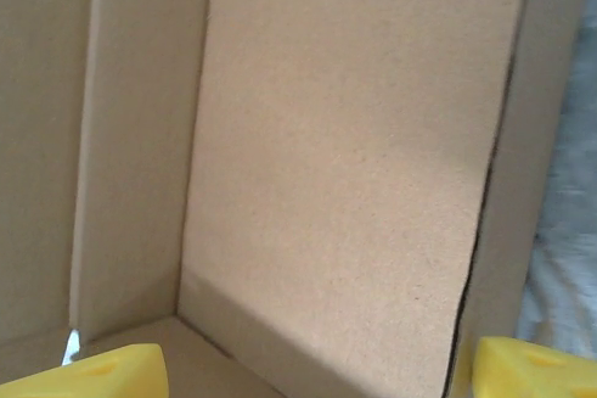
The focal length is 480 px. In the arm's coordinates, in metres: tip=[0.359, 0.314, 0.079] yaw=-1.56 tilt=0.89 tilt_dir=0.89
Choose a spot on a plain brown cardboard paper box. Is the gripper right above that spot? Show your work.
Plain brown cardboard paper box: pixel (367, 17)
Going straight down, the gripper lands at: (447, 319)
Offset right in the picture ≈ -0.017 m
Offset up in the picture ≈ 0.089 m
Picture right, in the arm's axes = (cos(yaw), sin(yaw)) = (cos(-1.56), sin(-1.56)) = (0.011, -1.000)
Picture up, in the arm's axes = (-sin(yaw), cos(yaw)) = (1.000, 0.011)
Move = offset right × picture right + offset up × picture up = -0.017 × (0.011, -1.000) + 0.089 × (1.000, 0.011) = (0.089, 0.018) m
Goal = tip + move = (0.359, 0.314) + (0.089, 0.018) = (0.448, 0.332) m
Length of the move = √(0.089² + 0.018²) = 0.091 m
Lined up (within 0.02 m)? 0.091 ≥ 0.02, so no
